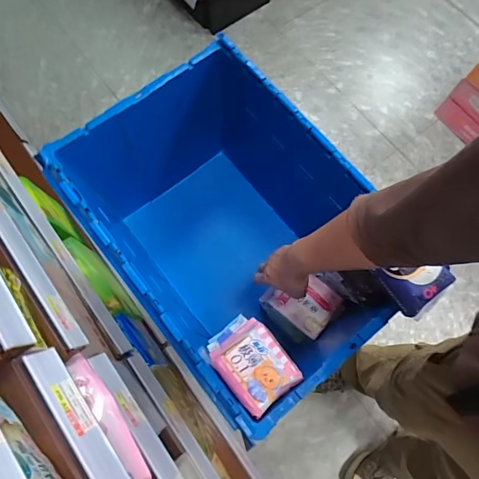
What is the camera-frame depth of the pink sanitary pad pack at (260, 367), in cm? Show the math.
Opposite edges: (224, 328), (279, 397)
Real span across the view ≈ 13.3 cm
Apparent span = √((279 − 224)² + (397 − 328)²) = 88 px
Focal length ≈ 380 px
Distance from the camera = focal length × real span ÷ apparent span = 380 × 13.3 ÷ 88 = 57.4 cm
